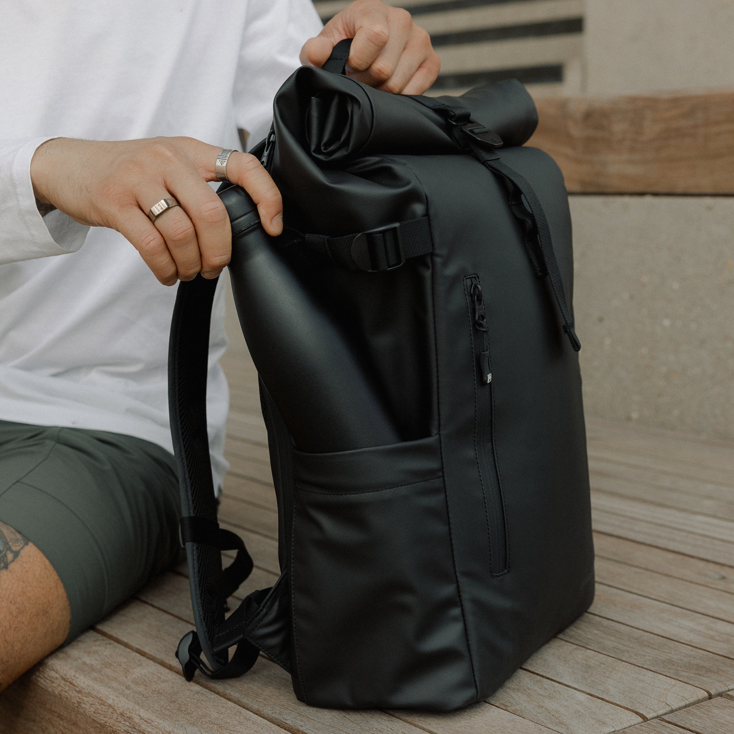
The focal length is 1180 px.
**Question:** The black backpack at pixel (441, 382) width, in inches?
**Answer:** 12.2 inches

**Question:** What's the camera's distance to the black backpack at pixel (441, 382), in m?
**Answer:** 0.888 meters

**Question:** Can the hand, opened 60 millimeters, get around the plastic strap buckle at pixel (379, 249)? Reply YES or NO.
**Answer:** YES

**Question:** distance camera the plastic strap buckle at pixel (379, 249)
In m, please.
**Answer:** 0.854 meters

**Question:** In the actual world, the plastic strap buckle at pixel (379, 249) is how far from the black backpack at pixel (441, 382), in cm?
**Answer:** 11.3 centimeters

